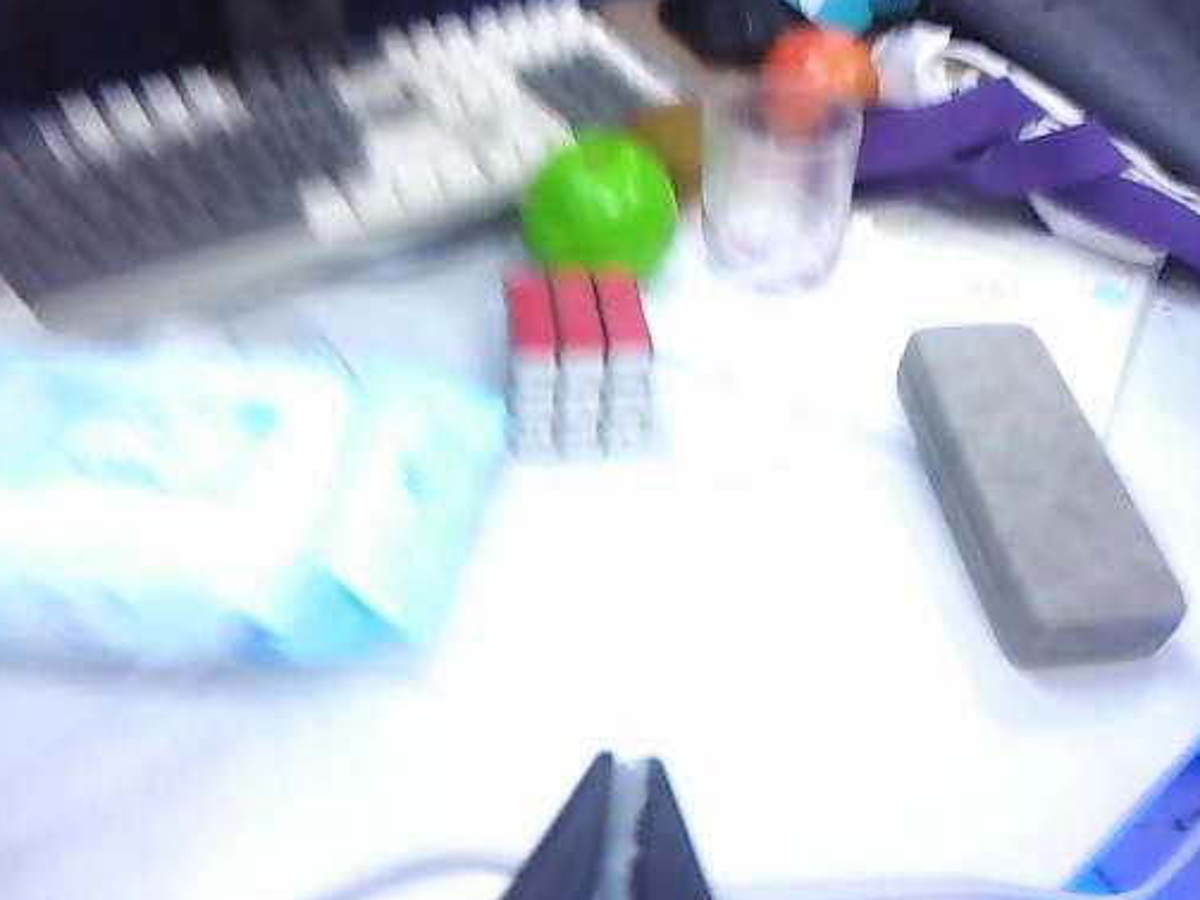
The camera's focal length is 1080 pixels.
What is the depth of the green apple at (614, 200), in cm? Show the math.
Physical size ≈ 7.5 cm
Opposite edges: (527, 192), (677, 207)
Size in pixels = √((677 - 527)² + (207 - 192)²) = 151 px
Distance = focal length · physical size / size in pixels = 1080 · 7.5 / 151 = 53.6 cm
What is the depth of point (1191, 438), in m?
0.51
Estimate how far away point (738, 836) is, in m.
0.34
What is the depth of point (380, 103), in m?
0.59
